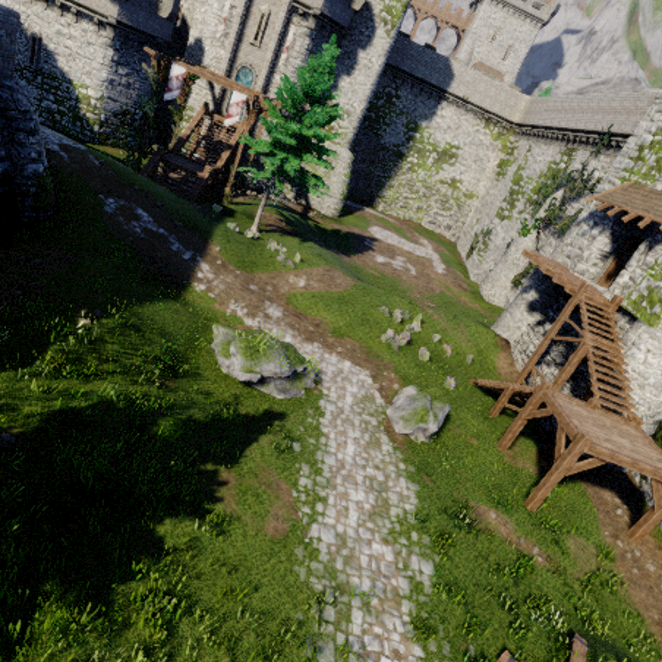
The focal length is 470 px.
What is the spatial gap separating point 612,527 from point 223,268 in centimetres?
1877

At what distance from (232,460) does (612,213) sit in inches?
811

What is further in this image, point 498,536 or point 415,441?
point 415,441

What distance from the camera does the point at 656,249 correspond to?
20.0 meters

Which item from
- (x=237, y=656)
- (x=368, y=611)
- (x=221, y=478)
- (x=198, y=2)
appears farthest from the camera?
(x=198, y=2)

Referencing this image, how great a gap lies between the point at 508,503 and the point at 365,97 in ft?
113

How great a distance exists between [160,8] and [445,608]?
37.7 meters

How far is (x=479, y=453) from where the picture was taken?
18094 millimetres

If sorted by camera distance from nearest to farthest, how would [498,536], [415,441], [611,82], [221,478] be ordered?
[221,478], [498,536], [415,441], [611,82]

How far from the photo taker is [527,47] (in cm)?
7413

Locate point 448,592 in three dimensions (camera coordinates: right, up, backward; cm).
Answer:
(292, -652, -1201)

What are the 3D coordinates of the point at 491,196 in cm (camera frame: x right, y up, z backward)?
(1613, 1358, -4738)

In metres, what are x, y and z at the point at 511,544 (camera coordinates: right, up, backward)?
(5.42, -6.40, -14.47)

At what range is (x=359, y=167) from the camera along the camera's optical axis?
4848 cm

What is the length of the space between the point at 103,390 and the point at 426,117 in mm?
44930

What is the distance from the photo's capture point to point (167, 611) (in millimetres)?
8892

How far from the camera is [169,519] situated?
1049 centimetres

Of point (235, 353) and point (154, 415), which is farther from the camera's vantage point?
point (235, 353)

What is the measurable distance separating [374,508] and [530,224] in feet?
97.4

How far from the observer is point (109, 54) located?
31.4 meters

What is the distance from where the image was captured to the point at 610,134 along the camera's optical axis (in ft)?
99.9

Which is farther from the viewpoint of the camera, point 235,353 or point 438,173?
point 438,173

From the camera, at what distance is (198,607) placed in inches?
362
